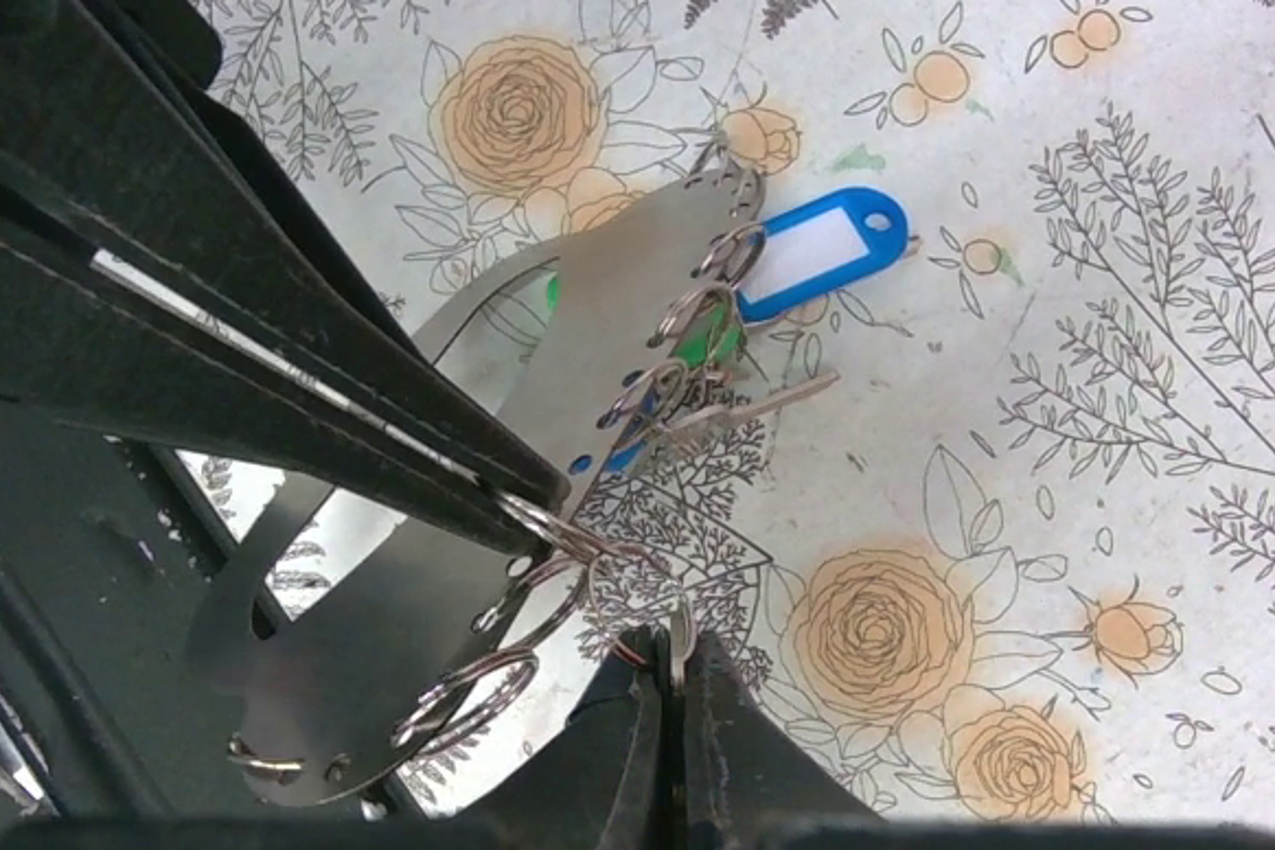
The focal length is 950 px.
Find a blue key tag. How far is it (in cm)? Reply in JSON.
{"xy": [842, 235], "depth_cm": 21.5}
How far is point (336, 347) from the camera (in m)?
0.10
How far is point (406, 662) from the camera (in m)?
0.13
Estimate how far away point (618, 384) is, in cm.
15.6
